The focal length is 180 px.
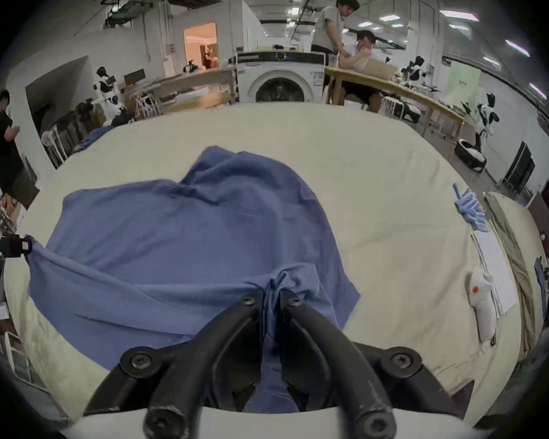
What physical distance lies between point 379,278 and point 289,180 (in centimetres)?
18.2

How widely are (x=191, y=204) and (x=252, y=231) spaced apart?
0.347 ft

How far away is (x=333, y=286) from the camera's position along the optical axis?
167mm

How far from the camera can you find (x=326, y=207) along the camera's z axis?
25.6 centimetres

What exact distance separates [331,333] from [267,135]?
44.4cm

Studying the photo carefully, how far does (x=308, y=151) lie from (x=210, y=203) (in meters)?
0.245

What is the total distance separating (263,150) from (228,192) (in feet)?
0.569

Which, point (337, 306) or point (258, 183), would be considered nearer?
point (337, 306)

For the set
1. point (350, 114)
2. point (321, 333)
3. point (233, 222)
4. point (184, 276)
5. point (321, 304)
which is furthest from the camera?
point (350, 114)

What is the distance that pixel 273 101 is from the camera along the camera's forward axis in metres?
1.058

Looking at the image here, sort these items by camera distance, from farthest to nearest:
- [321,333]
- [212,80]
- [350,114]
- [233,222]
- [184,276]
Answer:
[212,80]
[350,114]
[233,222]
[184,276]
[321,333]

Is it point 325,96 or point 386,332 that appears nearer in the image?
point 386,332

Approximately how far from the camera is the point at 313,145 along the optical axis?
0.385 m

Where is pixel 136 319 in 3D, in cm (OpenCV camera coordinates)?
(-13.2, 9.8, 11.7)

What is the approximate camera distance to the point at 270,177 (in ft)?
0.831

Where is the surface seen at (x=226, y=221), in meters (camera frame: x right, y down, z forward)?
(-0.062, 0.003, 0.221)

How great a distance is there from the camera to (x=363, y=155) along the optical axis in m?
0.366

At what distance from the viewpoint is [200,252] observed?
0.196 m

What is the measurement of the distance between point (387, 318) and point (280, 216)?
0.589ft

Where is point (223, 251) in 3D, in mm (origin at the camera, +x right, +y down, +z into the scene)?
(-59, 38, 197)

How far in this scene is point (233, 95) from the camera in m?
1.253

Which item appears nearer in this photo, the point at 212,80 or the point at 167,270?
the point at 167,270

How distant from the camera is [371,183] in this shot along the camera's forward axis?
0.974 feet
